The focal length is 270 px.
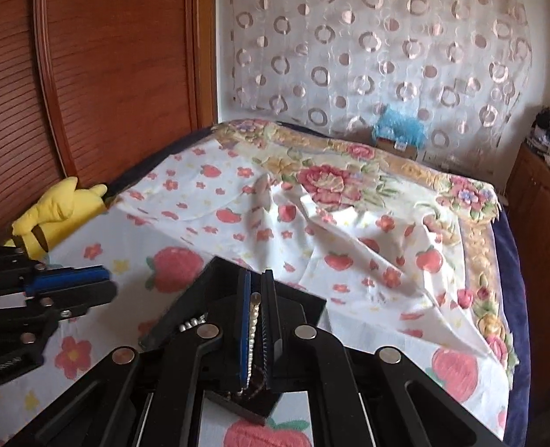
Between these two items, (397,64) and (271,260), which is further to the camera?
(397,64)

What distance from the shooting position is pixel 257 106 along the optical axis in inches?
81.62

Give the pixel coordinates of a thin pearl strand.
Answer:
(253,324)

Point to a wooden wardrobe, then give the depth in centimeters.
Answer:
(103, 70), 68.1 centimeters

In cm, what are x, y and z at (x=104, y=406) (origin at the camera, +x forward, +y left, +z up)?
(4.5, 4.0, -4.6)

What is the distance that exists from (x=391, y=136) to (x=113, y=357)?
1917 mm

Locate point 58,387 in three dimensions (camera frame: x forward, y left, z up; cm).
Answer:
(18.2, 23.2, -18.7)

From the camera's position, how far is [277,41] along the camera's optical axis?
1.68 meters

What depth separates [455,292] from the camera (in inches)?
25.13

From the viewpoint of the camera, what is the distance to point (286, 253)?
28.64 inches

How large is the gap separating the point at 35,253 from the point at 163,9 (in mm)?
1011

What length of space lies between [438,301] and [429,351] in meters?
0.36

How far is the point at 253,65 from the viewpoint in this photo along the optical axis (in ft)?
6.11

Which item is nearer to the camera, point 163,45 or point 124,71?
point 124,71

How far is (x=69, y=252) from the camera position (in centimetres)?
33.4

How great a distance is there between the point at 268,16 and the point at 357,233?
1749 mm

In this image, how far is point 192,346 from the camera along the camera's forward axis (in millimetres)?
72

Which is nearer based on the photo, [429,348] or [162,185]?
[429,348]

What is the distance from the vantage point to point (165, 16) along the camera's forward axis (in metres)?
0.80
